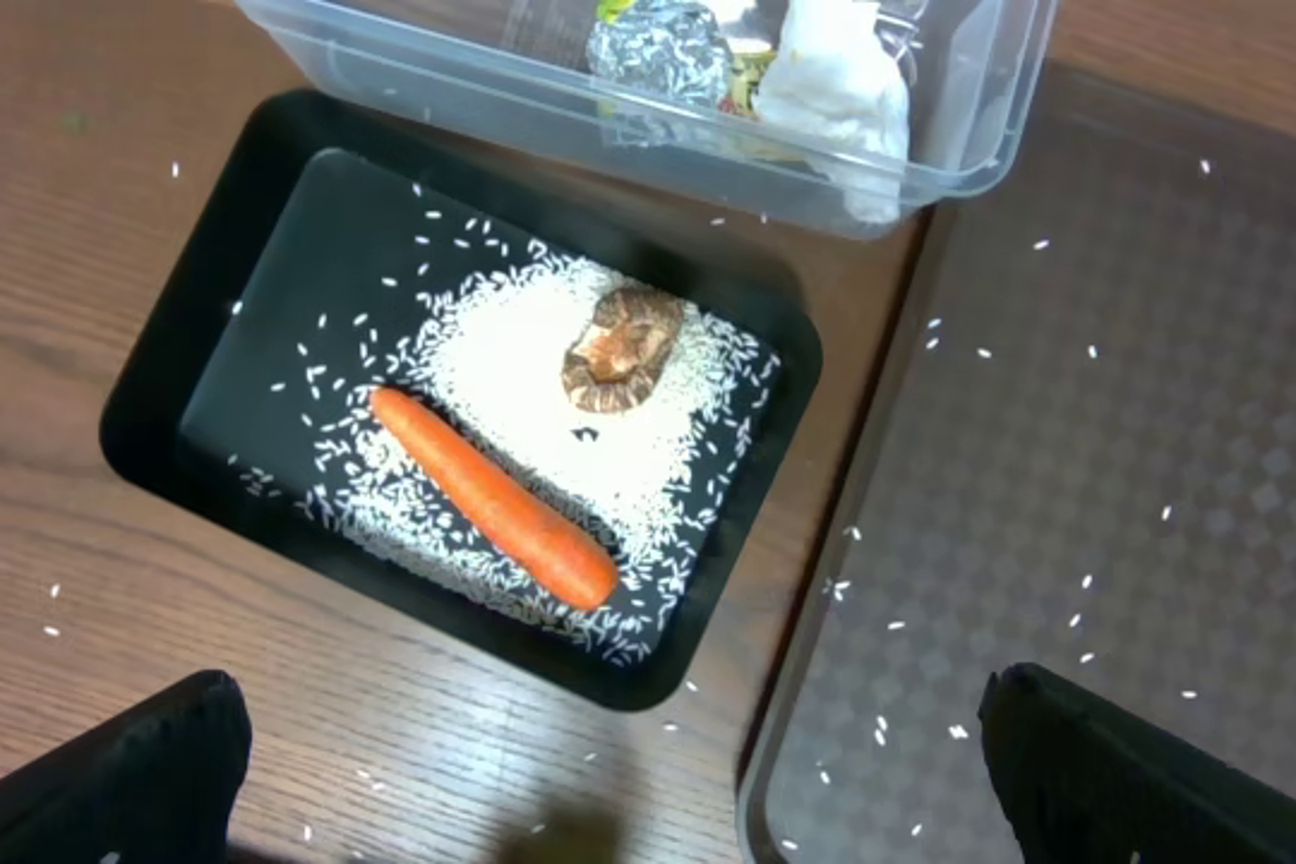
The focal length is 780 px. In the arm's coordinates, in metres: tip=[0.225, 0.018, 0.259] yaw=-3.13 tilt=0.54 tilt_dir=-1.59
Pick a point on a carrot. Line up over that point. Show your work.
Carrot: at (534, 536)
Where the gripper would land: (605, 555)
Error right in the picture ≈ -0.031 m
Error up in the picture ≈ 0.008 m
Picture right, in the arm's axes = (cos(yaw), sin(yaw)) = (cos(-3.13), sin(-3.13)) = (-1.000, -0.012)
Picture up, in the arm's axes = (-sin(yaw), cos(yaw)) = (0.012, -1.000)
Move = error right · picture right + error up · picture up = -0.031 · (-1.000, -0.012) + 0.008 · (0.012, -1.000) = (0.031, -0.008) m
Target = tip + move = (0.225, 0.018) + (0.031, -0.008) = (0.256, 0.010) m
Distance to move = √(0.031² + (-0.008)²) = 0.032 m
Lined up to begin with (within 0.02 m)? 0.032 ≥ 0.02, so no
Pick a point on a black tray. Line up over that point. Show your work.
Black tray: at (306, 123)
Where the gripper would land: (605, 555)
Error right in the picture ≈ -0.143 m
Error up in the picture ≈ 0.199 m
Picture right, in the arm's axes = (cos(yaw), sin(yaw)) = (cos(-3.13), sin(-3.13)) = (-1.000, -0.012)
Picture up, in the arm's axes = (-sin(yaw), cos(yaw)) = (0.012, -1.000)
Move = error right · picture right + error up · picture up = -0.143 · (-1.000, -0.012) + 0.199 · (0.012, -1.000) = (0.145, -0.197) m
Target = tip + move = (0.225, 0.018) + (0.145, -0.197) = (0.370, -0.179) m
Distance to move = √(0.145² + (-0.197)²) = 0.245 m
Lined up to begin with (within 0.02 m)? 0.245 ≥ 0.02, so no
